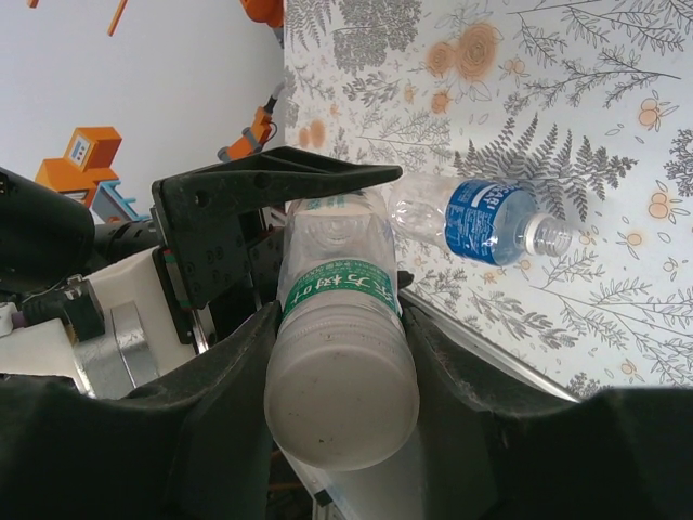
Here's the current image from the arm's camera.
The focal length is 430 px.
the white-and-green bottle located at x=338, y=287 or the spot at pixel x=545, y=61 farther away - the spot at pixel x=545, y=61
closest to lens, the spot at pixel x=78, y=66 or the spot at pixel x=272, y=261 - the spot at pixel x=272, y=261
the spot at pixel x=650, y=224 z distance from camera - 0.280 m
measured depth of the spot at pixel x=224, y=389 - 0.078 m
the spot at pixel x=146, y=231 distance from lens - 0.238 m
